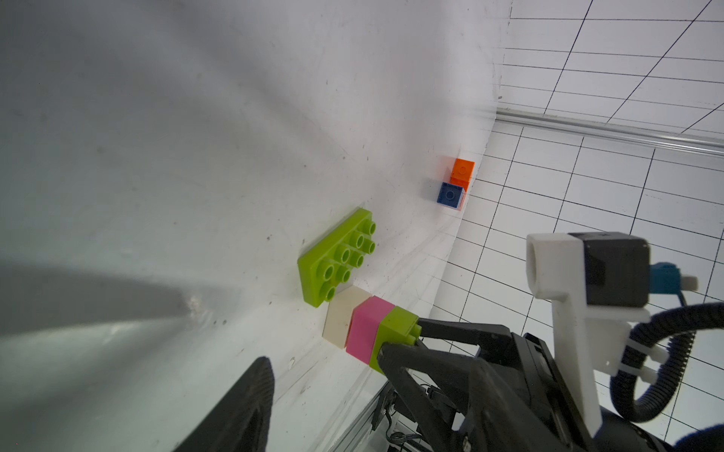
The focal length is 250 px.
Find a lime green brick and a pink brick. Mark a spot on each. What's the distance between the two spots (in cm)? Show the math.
Lime green brick: pixel (328, 262), depth ≈ 14.5 cm
Pink brick: pixel (370, 313), depth ≈ 17.8 cm
Offset across the image ≈ 4.4 cm
Depth offset = 17.8 - 14.5 = 3.3 cm
Straight-line distance = sqrt(offset across the image^2 + depth offset^2) = sqrt(4.4^2 + 3.3^2) = 5.5 cm
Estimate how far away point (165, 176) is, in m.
0.072
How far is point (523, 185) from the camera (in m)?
0.798
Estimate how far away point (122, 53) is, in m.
0.057
